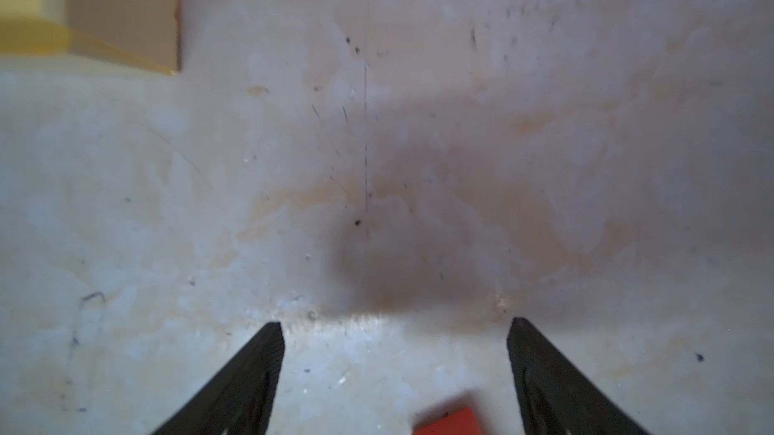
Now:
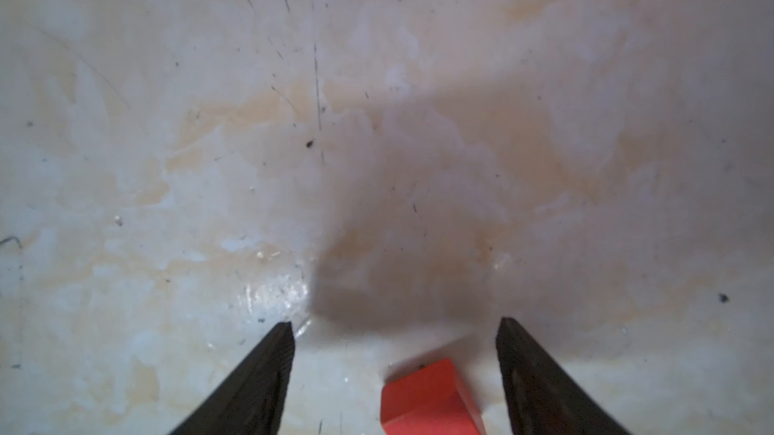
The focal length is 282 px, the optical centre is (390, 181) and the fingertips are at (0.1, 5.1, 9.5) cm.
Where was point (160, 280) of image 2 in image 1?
[222, 333]
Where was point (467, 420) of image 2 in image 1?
out of view
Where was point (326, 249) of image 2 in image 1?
[367, 309]
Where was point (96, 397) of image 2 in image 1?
out of view
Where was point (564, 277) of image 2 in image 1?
[566, 336]
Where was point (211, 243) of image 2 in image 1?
[269, 302]
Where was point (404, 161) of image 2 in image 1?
[434, 237]
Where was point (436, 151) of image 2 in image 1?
[460, 230]
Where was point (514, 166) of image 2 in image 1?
[522, 244]
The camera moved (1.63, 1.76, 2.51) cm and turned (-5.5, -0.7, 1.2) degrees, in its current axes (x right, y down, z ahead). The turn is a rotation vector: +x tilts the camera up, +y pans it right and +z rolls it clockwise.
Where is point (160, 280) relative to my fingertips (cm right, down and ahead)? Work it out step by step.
Same point in image 1: (222, 333)
Lens distortion: small
With the camera's turn undone = (222, 333) rotated by (5.5, 0.7, -1.2) degrees = (237, 302)
Parallax in x = 237 − 160 = 77 px
Pixels from centre = 237 − 390 = -153 px
Depth = (focal length × move right − pixels from centre × move ahead) ÷ parallax = (282 × 1.63 − (-153) × 2.51) ÷ 77 = (459.66 − (-384.03)) ÷ 77 = 843.69 ÷ 77 = 11.0 cm
Right of the camera ≈ -9.0 cm
Down from the camera ≈ 3.6 cm
From the fingertips = (right, down, depth) − fingertips = (-9.0, 3.6, 11.0) − (0.1, 5.1, 9.5) = (-9.1, -1.5, 1.5) cm
Would closing now pinch that exact spot? no
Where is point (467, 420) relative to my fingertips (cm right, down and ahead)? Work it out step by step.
Same point in image 1: out of view, so can't triangulate
Depth ≈ 10.0 cm
Right of the camera ≈ 2.7 cm
Down from the camera ≈ 7.9 cm
From the fingertips = (right, down, depth) − fingertips = (2.7, 7.9, 10.0) − (0.1, 5.1, 9.5) = (2.6, 2.8, 0.5) cm
Would closing now pinch that exact spot? no
